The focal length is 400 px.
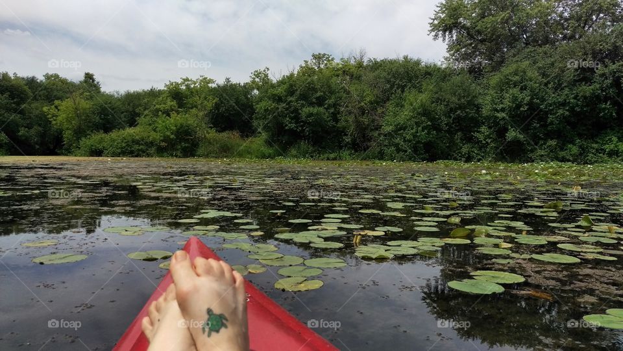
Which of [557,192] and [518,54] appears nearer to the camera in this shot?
[557,192]

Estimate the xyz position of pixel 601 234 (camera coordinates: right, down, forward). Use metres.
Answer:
(2.01, 0.41, 2.79)

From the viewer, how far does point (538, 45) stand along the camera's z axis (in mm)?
19203

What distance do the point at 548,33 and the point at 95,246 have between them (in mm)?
21809

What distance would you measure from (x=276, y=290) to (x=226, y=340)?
28.0 inches

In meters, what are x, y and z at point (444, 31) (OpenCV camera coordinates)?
(6.88, -7.42, 20.84)

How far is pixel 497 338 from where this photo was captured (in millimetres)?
1267

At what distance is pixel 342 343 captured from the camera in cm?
121

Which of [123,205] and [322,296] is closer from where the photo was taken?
[322,296]

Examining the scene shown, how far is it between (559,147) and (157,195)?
51.1 ft

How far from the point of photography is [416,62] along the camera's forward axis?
1786cm

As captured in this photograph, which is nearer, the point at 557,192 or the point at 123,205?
the point at 123,205

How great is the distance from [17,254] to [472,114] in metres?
16.4

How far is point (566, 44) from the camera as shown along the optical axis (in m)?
16.2

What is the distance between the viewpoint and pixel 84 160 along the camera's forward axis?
14.5 m

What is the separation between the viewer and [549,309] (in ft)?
4.92

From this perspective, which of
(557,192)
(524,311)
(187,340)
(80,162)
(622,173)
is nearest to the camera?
(187,340)

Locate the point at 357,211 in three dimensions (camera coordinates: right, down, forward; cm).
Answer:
(42, 33, 370)

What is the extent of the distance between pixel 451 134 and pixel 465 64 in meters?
5.76

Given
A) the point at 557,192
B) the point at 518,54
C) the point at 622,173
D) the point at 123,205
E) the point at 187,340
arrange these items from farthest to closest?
the point at 518,54, the point at 622,173, the point at 557,192, the point at 123,205, the point at 187,340

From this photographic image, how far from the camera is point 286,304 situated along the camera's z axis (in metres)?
1.49

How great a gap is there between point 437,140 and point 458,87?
2.41 m

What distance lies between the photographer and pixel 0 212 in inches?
130
